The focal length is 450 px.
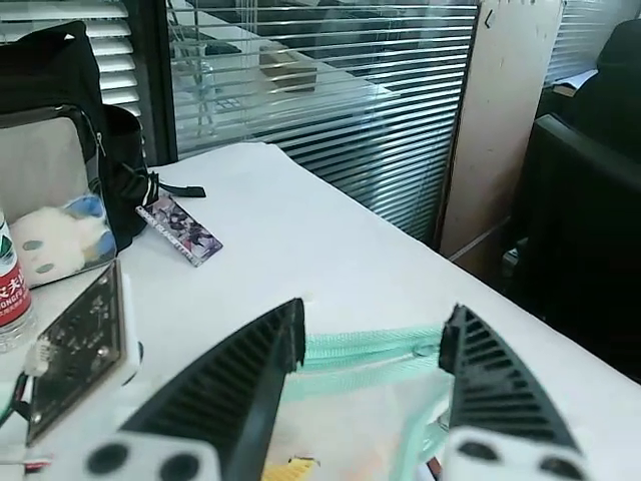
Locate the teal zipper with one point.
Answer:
(371, 352)

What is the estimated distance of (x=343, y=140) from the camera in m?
1.052

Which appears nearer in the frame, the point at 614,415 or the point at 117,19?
the point at 614,415

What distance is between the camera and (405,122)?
1.188 metres

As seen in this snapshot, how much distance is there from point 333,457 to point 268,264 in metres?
0.247

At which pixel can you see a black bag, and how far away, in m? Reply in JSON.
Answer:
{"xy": [61, 120], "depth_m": 0.412}

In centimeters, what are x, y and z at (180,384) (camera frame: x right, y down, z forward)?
(-3.0, 2.9, 9.0)

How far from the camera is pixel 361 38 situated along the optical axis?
0.938 meters

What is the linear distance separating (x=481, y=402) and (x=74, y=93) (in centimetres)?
46.4

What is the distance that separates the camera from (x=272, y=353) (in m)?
0.105

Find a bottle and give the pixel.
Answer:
[9, 291]

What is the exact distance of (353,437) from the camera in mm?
352

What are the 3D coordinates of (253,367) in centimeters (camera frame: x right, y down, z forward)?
(-1.6, 2.8, 9.9)

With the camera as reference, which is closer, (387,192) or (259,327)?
(259,327)

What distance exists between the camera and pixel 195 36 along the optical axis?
693 millimetres

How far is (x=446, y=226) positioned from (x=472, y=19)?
0.627 m

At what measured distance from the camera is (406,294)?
1.695 ft

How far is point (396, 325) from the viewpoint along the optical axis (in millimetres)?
479

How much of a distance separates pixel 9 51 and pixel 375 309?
1.428 ft
